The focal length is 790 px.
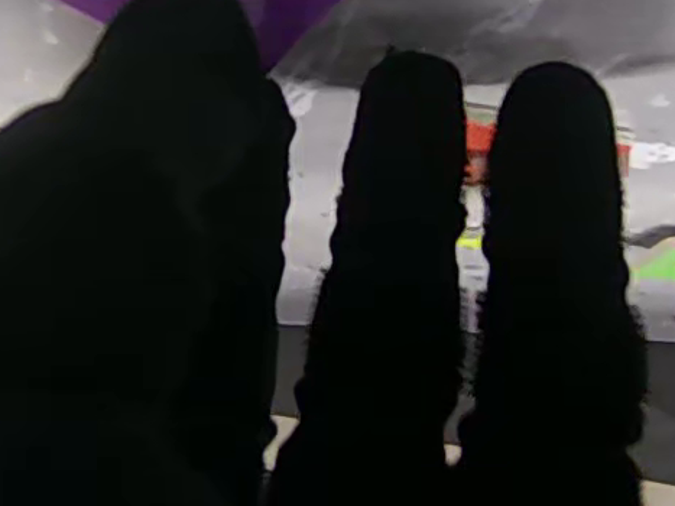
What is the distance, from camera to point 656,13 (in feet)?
0.357

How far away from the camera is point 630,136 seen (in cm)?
15.3

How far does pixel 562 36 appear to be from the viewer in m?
0.118

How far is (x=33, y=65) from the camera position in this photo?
143mm

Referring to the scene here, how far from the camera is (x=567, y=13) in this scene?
11.1cm

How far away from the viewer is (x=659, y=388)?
48.6cm

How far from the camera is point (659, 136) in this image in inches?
6.00

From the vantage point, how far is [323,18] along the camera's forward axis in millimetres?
116
